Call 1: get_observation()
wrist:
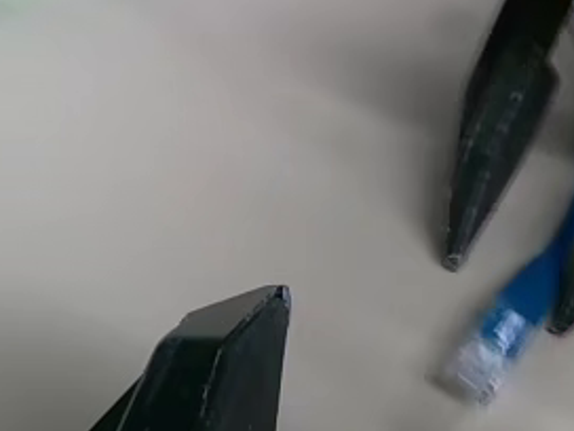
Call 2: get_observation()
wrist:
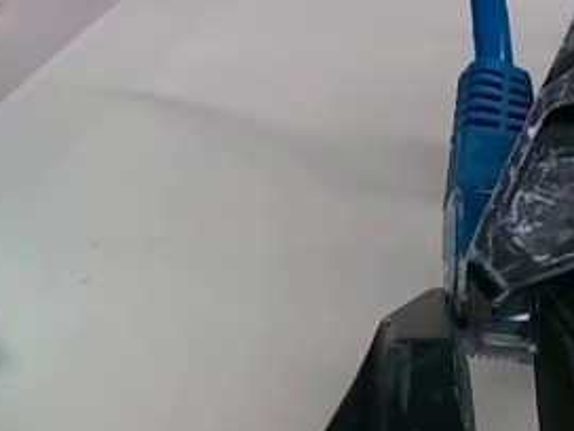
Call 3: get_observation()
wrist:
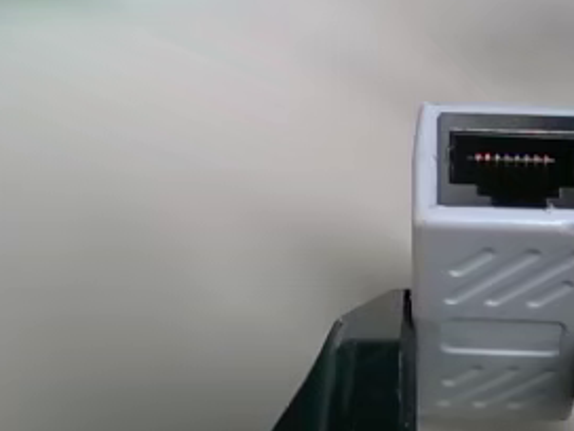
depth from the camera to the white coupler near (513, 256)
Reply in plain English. Measured from the camera, the white coupler near (513, 256) is 80 millimeters away.
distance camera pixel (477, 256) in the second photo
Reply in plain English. Along the camera's viewing axis, pixel (477, 256) in the second photo is 83 millimeters out.
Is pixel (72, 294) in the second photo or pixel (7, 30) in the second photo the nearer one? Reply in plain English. Checking pixel (72, 294) in the second photo against pixel (7, 30) in the second photo, the one with less depth is pixel (72, 294) in the second photo.
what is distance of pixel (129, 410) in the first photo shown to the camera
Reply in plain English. The camera is separated from pixel (129, 410) in the first photo shown by 73 millimeters.
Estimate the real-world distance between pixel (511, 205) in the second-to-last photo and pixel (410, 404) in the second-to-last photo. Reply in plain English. The Euclidean distance from pixel (511, 205) in the second-to-last photo to pixel (410, 404) in the second-to-last photo measures 27 millimeters.
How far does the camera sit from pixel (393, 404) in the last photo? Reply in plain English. Along the camera's viewing axis, pixel (393, 404) in the last photo is 70 millimeters out.
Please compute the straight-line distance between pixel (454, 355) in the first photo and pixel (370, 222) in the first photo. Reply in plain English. The 3D distance between pixel (454, 355) in the first photo and pixel (370, 222) in the first photo comes to 39 millimeters.
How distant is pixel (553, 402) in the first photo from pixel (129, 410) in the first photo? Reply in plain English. The 3D distance between pixel (129, 410) in the first photo and pixel (553, 402) in the first photo comes to 104 millimeters.
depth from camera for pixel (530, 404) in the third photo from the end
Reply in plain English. The depth of pixel (530, 404) in the third photo from the end is 152 millimeters.
